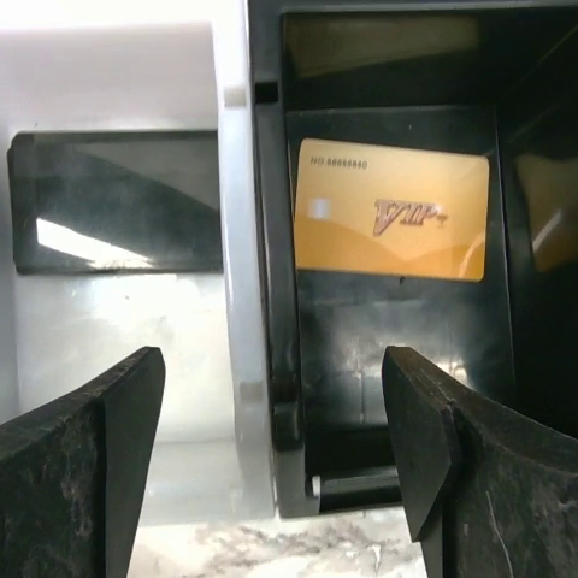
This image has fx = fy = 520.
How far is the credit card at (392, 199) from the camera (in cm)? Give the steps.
Physical span ~ 5.7 cm
Edges: (387, 273), (396, 149)
Span in pixels = sqrt((396 - 387)**2 + (273 - 149)**2) = 124 px
Depth = focal length * physical span / span in pixels = 520 * 5.7 / 124 = 23.9 cm
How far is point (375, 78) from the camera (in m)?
0.207
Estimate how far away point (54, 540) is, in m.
0.080
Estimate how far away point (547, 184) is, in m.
0.198
